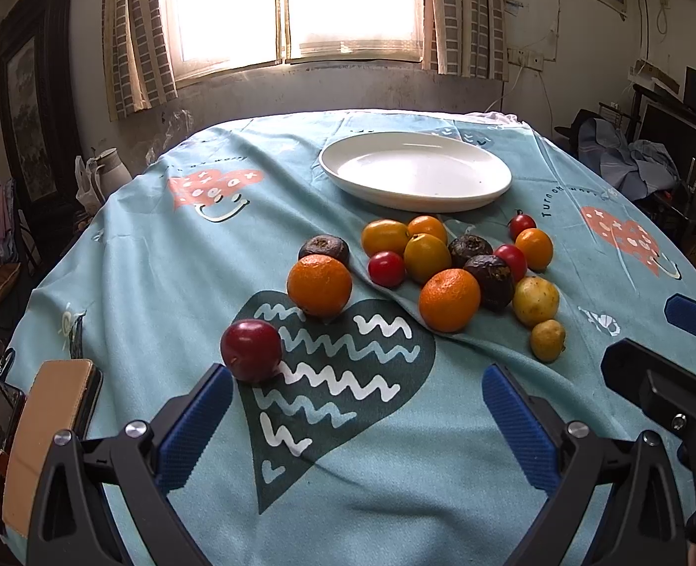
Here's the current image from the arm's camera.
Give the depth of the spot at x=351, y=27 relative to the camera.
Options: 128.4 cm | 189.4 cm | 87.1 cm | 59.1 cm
87.1 cm
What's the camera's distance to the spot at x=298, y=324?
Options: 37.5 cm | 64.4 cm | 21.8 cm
21.8 cm
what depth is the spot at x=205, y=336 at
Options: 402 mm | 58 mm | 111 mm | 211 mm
211 mm
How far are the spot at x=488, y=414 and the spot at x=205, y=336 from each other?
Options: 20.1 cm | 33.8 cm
20.1 cm
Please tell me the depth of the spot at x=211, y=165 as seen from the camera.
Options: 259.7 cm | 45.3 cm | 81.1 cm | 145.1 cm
45.3 cm
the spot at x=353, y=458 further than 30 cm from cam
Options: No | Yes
No
